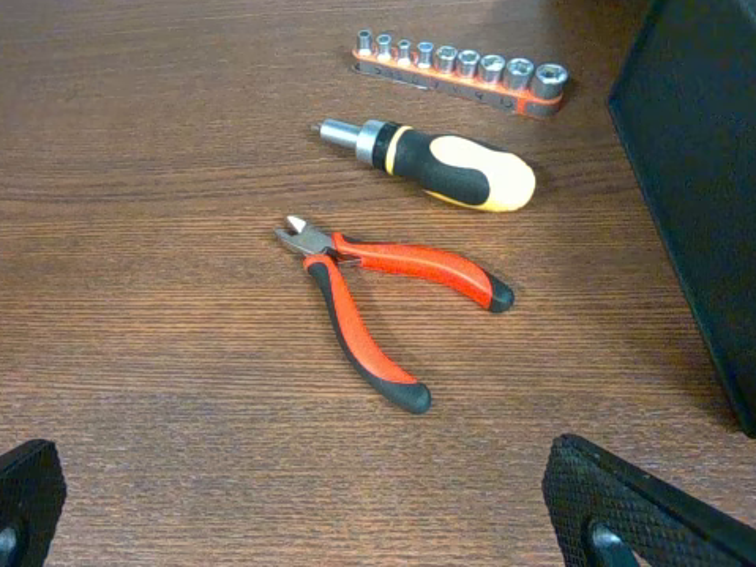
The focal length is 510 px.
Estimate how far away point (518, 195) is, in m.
0.223
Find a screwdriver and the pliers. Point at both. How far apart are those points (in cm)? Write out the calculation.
Screwdriver: pixel (472, 174), depth: about 22.5 cm
Pliers: pixel (430, 264), depth: about 22.1 cm
Offset across the image: about 4.5 cm
Depth offset = 22.5 - 22.1 = 0.4 cm
Total distance = sqrt(offset across the image^2 + depth offset^2) = sqrt(4.5^2 + 0.4^2) = 4.5 cm
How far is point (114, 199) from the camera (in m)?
0.280
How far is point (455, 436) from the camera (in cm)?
19.3
